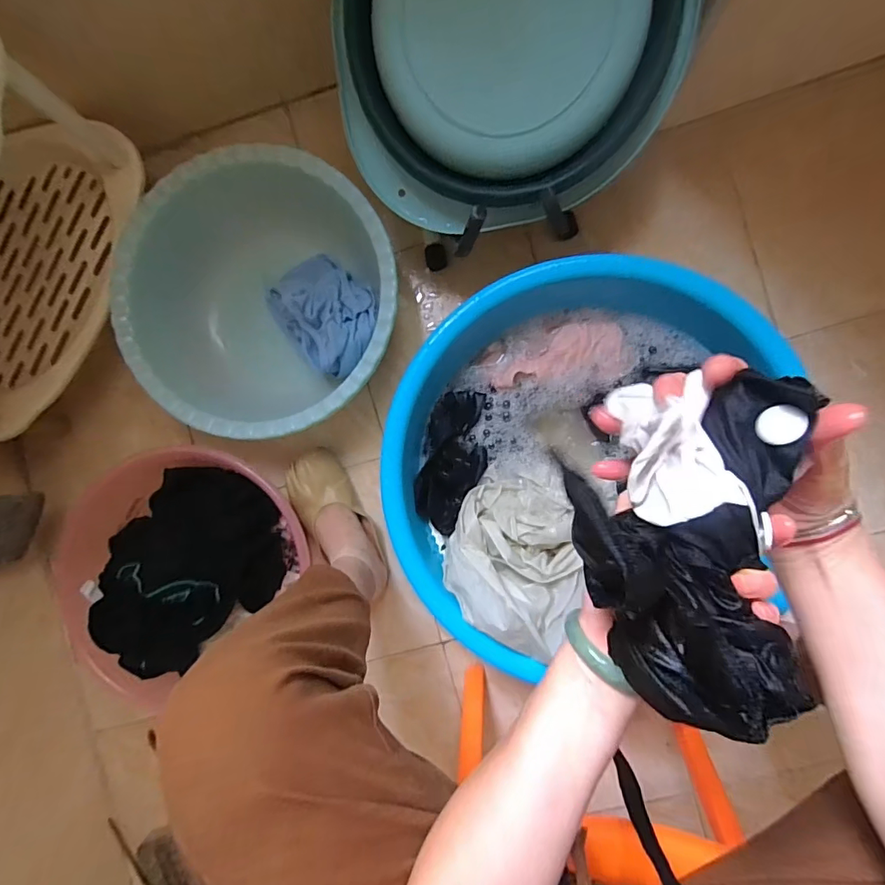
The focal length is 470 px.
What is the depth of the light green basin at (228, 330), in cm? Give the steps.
Edge pixels: (253, 145), (253, 441)
Physical span ≈ 42.4 cm
Span in the image = 441 − 145 = 296 px
Depth = focal length × physical span ÷ span in the image = 470 × 42.4 ÷ 296 = 67.3 cm
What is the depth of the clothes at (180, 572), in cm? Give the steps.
Edge pixels: (261, 488), (119, 666)
Physical span ≈ 29.7 cm
Span in the image = √((261 − 119)² + (666 − 488)²) = 228 px
Depth = focal length × physical span ÷ span in the image = 470 × 29.7 ÷ 228 = 61.2 cm
